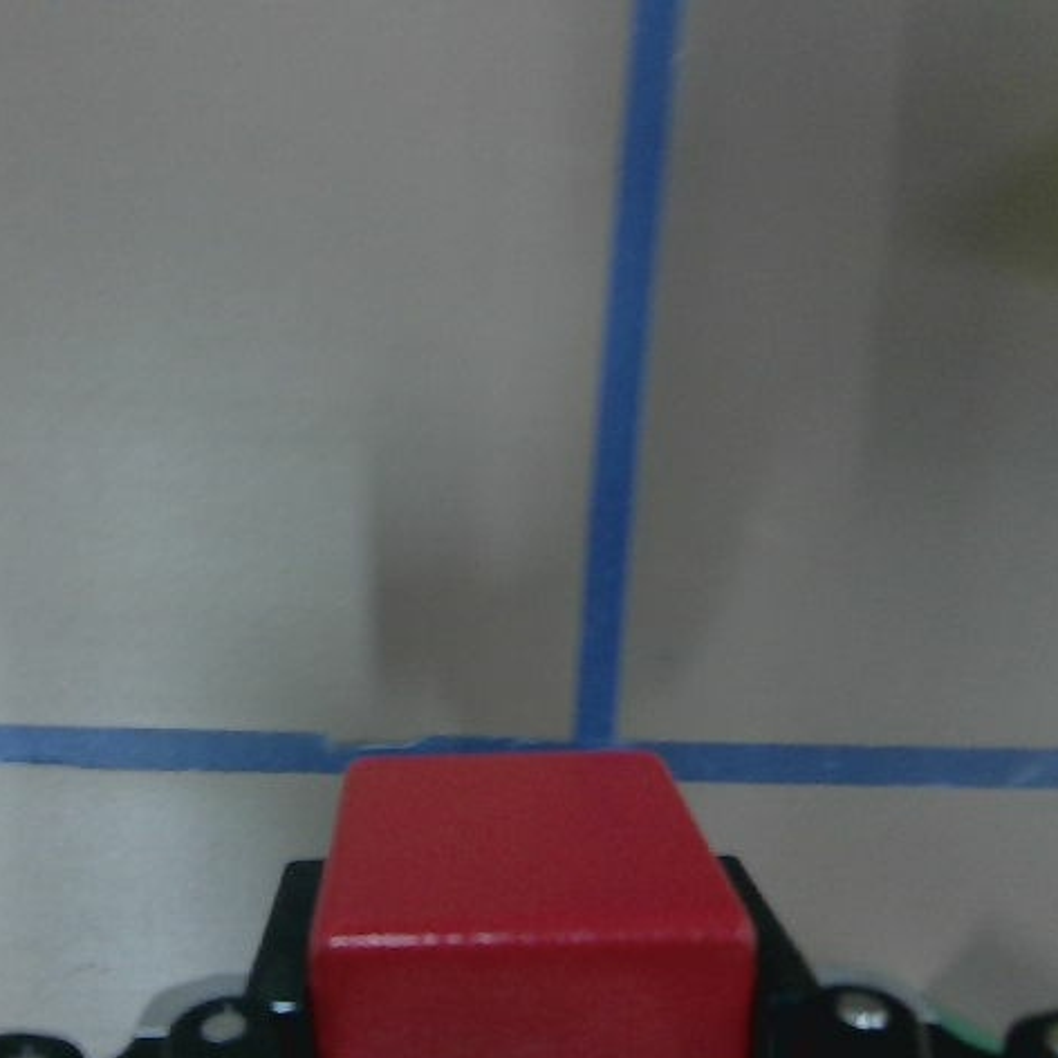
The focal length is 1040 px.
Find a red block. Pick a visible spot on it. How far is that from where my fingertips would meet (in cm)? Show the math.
Where the fingertips would meet: pixel (508, 915), depth ~ 16.0 cm
Red block: pixel (534, 917), depth ~ 11.6 cm
Forward = object depth - fingertip depth = 11.6 - 16.0 = -4.4 cm
Right of the fingertips ~ 0.0 cm
Down from the fingertips ~ -1.5 cm
Distance = sqrt(forward**2 + right**2 + down**2) = sqrt((-4.4)**2 + 0.0**2 + (-1.5)**2) = 4.6 cm
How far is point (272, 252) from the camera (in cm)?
21.9
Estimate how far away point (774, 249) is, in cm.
22.2
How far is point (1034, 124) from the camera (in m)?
0.218
